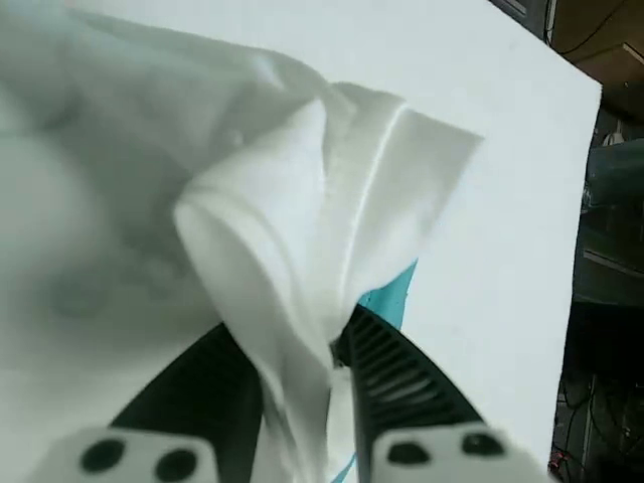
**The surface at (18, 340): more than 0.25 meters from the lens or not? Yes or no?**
No.

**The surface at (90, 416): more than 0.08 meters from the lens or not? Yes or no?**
Yes.

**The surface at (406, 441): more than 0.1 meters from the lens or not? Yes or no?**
No.

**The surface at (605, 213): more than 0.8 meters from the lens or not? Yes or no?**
Yes.

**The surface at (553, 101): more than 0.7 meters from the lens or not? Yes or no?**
No.

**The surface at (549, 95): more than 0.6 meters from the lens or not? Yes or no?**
No.

